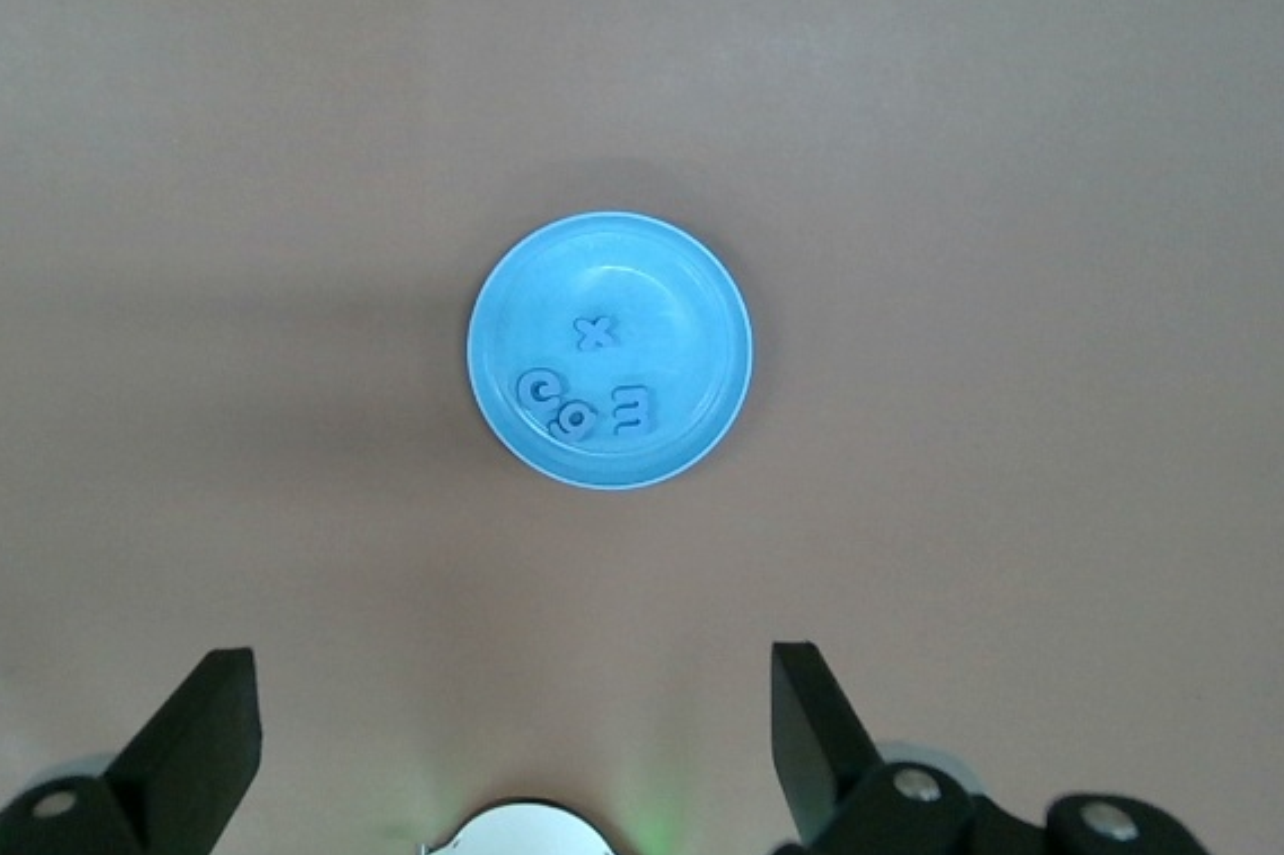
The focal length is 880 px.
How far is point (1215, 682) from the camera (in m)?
0.651
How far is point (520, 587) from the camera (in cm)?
67.3
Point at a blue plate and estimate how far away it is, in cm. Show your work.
Pixel: (608, 337)
Opposite edges: (468, 350), (750, 350)
Size in pixels = 750 − 468 = 282 px
Real size ≈ 19.6 cm
Distance from the camera = focal length × real size / size in pixels = 880 × 19.6 / 282 = 61.2 cm
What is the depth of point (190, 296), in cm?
64.2
